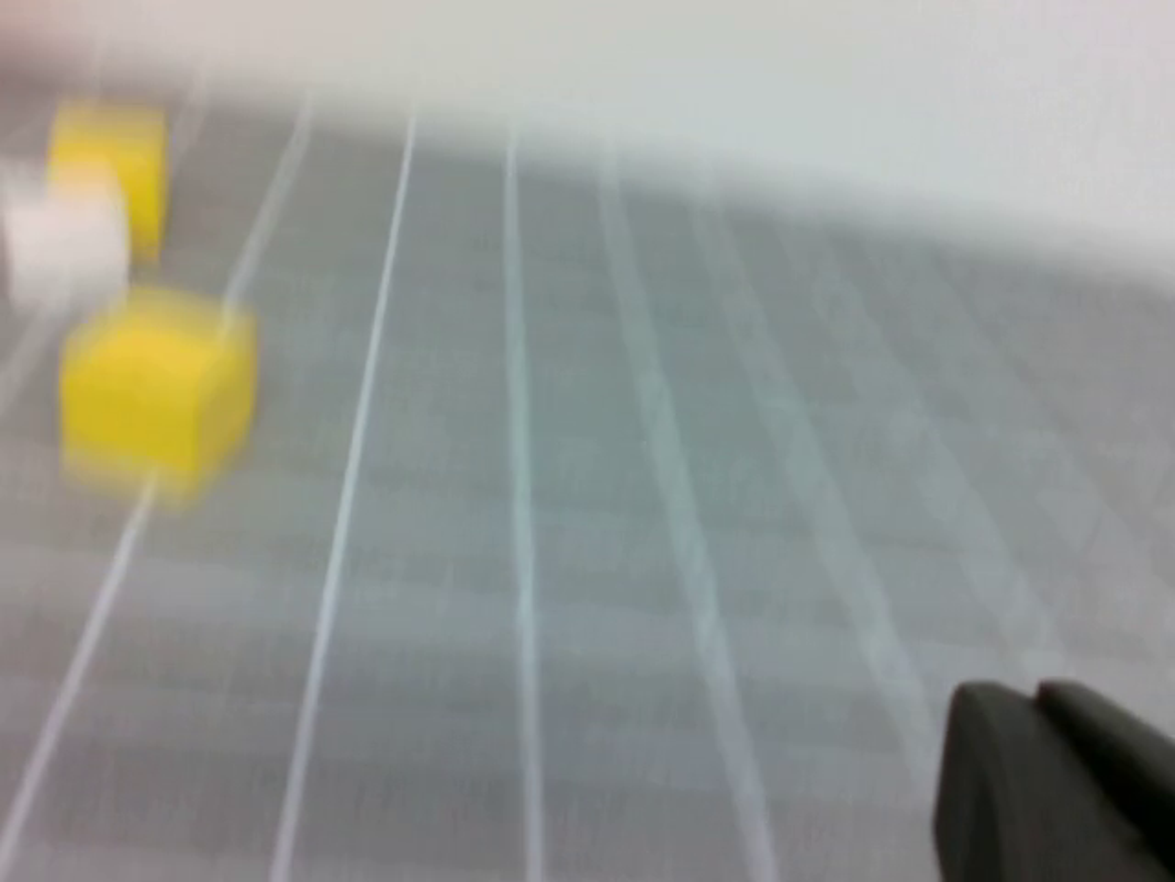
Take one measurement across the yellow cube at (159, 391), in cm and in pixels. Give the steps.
True span ≈ 5.0 cm
Opposite edges: (61, 366), (251, 416)
Span in pixels = sqrt((251 - 61)^2 + (416 - 366)^2) = 196 px
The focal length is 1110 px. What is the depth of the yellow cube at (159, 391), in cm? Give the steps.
Distance = focal length * true span / span in pixels = 1110 * 5.0 / 196 = 28.3 cm
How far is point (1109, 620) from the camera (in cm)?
34.7
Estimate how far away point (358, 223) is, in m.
0.464
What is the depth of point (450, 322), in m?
0.412
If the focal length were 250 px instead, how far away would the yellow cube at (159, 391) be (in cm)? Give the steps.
Distance = focal length * true span / span in pixels = 250 * 5.0 / 196 = 6.4 cm
